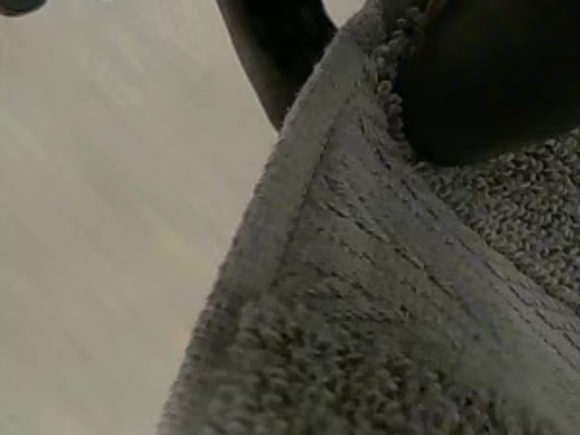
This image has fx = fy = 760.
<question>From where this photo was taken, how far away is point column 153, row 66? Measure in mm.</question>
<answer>543</answer>
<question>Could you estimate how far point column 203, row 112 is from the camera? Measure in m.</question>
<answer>0.550</answer>
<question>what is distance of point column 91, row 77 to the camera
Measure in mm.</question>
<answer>536</answer>
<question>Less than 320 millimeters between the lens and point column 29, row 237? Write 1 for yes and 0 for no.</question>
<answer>0</answer>
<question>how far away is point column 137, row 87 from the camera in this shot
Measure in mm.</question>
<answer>542</answer>
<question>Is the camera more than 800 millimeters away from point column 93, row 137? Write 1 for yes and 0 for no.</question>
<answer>0</answer>
